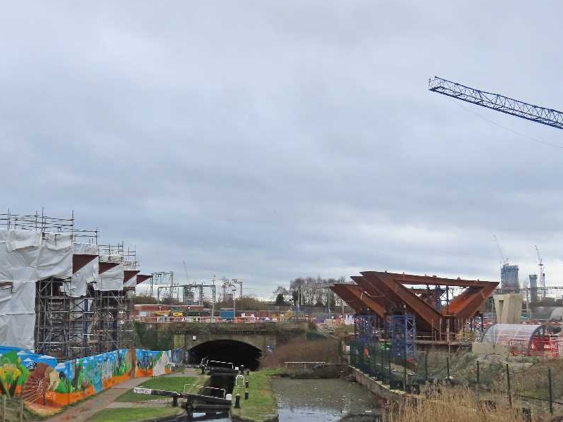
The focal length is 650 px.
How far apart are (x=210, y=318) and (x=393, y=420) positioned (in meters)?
46.7

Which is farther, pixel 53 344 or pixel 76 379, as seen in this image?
pixel 53 344

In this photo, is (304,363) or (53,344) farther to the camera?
(304,363)

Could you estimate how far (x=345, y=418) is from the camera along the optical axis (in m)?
31.5

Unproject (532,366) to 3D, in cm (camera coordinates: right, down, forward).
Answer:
(1171, 731, 3118)

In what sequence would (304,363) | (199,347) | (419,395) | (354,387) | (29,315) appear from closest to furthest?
(419,395) → (29,315) → (354,387) → (304,363) → (199,347)

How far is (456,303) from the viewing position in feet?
180

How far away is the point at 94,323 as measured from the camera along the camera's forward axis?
171ft

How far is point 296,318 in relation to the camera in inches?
3045

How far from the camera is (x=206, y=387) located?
127 feet

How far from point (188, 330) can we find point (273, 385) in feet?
65.5

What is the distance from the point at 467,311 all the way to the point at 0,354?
36188mm

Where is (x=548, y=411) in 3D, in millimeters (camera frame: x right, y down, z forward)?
(8732, 6570, 21826)

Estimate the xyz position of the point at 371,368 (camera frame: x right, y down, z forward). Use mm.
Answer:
(6165, 10813, 44852)

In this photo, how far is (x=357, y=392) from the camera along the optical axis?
140 feet

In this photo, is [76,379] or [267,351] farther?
[267,351]

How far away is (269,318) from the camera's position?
75001mm

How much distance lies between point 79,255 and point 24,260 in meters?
3.97

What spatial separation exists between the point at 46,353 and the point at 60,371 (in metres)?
10.5

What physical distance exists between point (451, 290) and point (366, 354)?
22.5 meters

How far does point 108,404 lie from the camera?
32532mm

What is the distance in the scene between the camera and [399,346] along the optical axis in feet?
156

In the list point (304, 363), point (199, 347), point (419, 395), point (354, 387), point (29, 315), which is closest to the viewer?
point (419, 395)
